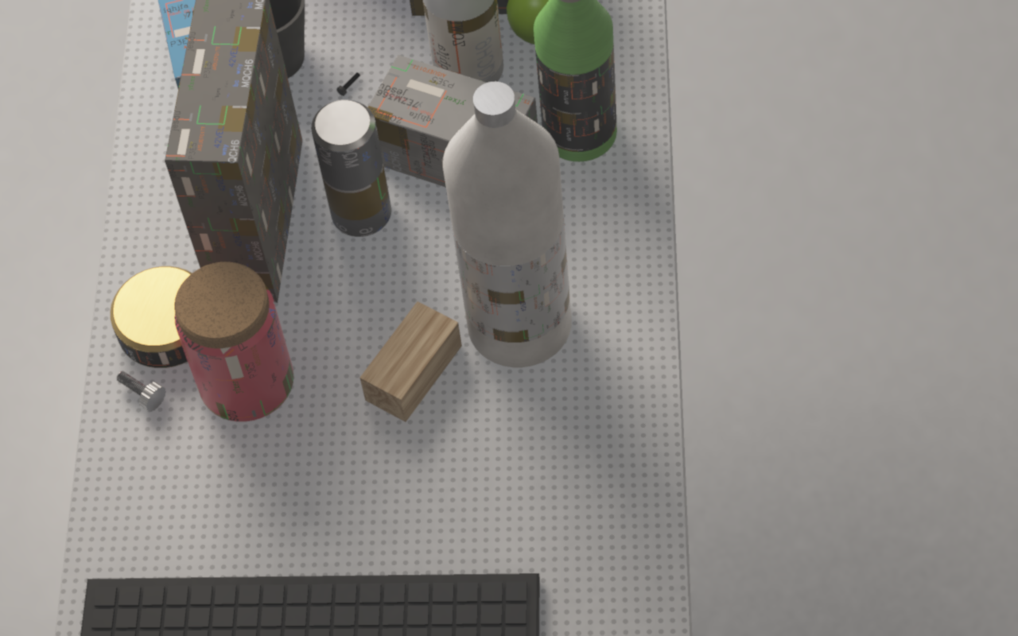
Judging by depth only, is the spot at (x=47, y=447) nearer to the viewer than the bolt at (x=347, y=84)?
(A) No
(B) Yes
A
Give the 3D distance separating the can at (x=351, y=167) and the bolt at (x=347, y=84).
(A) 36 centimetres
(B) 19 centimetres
B
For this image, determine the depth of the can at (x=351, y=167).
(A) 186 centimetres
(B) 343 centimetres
A
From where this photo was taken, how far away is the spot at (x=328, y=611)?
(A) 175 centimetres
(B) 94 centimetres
A
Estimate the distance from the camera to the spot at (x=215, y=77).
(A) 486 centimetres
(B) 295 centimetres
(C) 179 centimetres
C
